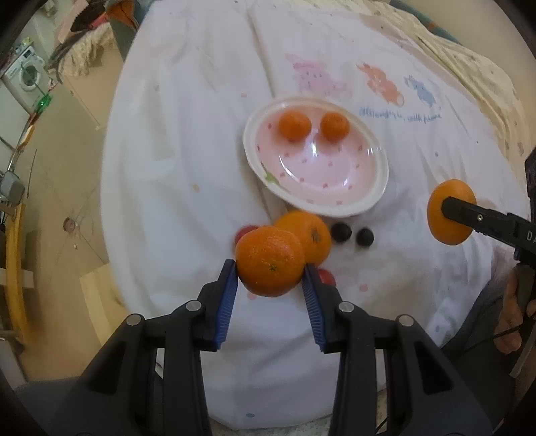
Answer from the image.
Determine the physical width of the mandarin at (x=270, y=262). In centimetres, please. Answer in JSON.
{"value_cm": 4.0}
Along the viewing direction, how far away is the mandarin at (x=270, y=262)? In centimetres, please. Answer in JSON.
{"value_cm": 10.7}
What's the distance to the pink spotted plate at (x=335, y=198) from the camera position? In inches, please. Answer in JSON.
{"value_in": 9.7}
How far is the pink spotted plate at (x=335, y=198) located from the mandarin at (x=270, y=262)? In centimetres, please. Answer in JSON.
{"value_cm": 16.8}
